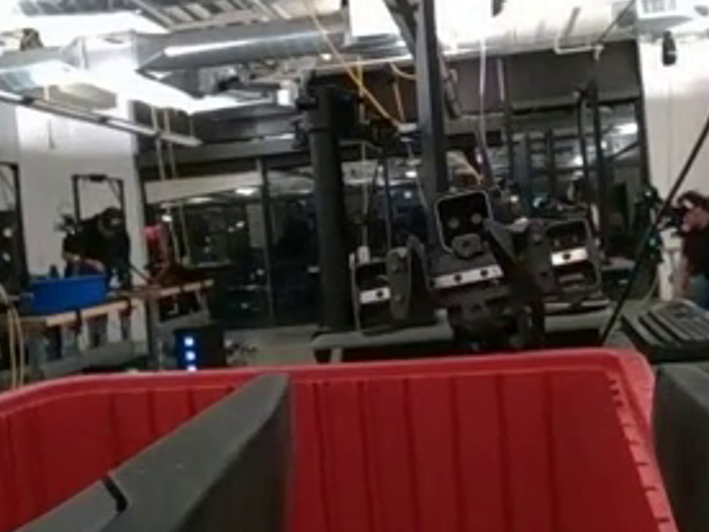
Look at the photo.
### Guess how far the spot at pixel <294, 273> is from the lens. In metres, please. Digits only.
6.57

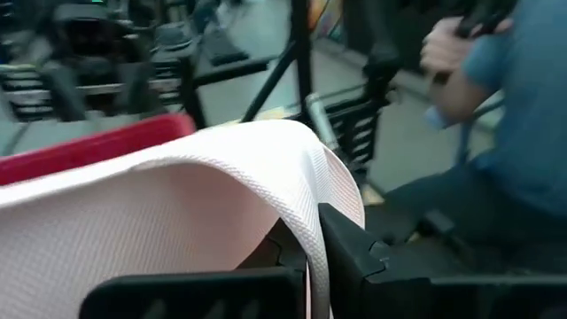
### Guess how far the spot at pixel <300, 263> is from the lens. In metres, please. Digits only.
0.06

